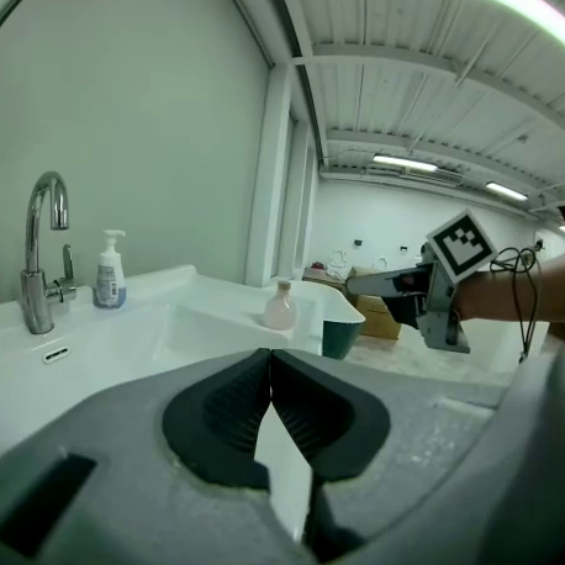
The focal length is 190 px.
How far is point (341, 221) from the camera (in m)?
3.993
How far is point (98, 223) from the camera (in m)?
0.435
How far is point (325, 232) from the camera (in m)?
4.117
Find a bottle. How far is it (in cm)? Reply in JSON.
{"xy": [280, 306], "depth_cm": 41.7}
